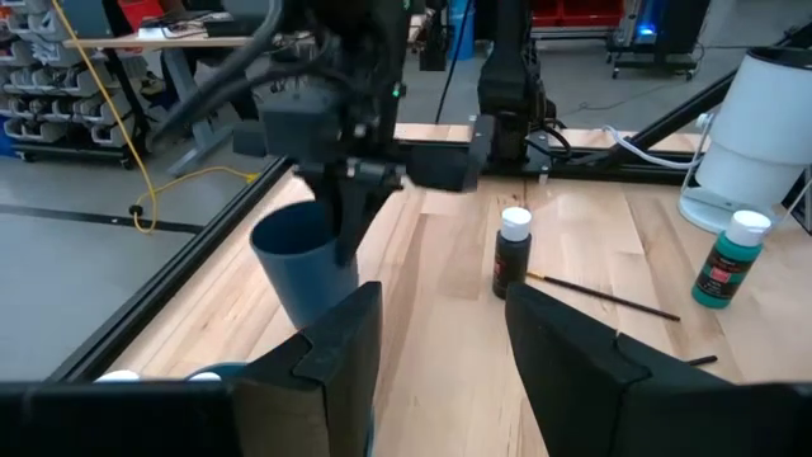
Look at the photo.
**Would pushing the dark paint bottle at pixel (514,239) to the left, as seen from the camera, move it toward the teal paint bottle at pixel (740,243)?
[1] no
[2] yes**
[1] no

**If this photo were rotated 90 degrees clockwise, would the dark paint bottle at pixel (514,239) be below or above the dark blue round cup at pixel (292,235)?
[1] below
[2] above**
[1] below

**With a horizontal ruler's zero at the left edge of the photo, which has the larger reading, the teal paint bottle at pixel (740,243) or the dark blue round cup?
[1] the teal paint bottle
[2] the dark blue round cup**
[1] the teal paint bottle

